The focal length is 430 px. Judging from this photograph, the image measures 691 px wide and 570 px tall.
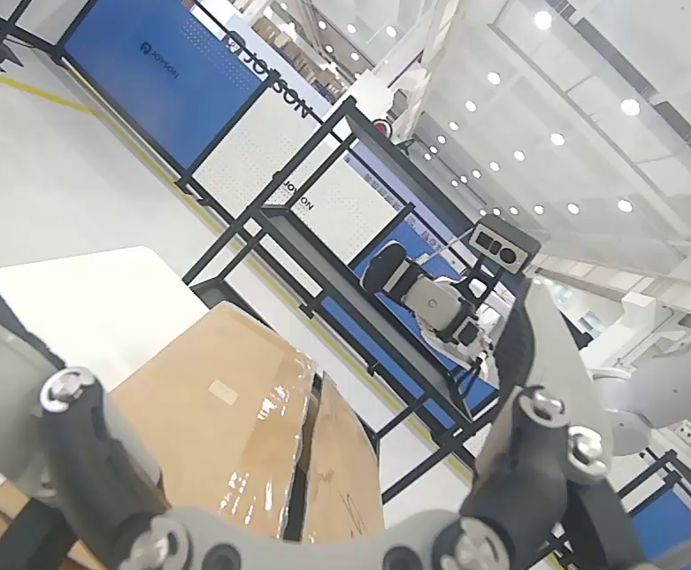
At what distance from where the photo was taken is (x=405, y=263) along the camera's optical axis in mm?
459

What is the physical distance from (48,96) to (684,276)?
6482 millimetres

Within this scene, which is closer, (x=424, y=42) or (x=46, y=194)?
(x=46, y=194)

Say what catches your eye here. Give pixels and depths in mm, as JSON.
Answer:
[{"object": "box", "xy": [234, 404], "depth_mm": 294}]

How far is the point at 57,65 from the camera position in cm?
310.7

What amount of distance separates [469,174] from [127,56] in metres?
4.700

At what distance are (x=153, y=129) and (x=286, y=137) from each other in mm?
1100

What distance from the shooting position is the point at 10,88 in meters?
2.179

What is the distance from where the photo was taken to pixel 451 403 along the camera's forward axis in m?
1.081

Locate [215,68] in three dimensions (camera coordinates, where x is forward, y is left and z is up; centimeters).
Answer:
(313.8, 100.7, 168.1)

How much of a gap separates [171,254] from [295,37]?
433.9 centimetres

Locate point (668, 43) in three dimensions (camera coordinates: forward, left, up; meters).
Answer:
(3.608, -2.822, 2.095)

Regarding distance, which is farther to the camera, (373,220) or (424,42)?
(424,42)

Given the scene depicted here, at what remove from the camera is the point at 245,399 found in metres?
0.308

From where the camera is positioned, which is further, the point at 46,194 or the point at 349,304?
the point at 46,194

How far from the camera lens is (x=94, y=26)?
3147 mm

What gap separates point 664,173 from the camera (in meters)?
4.594

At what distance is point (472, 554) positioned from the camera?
0.056m
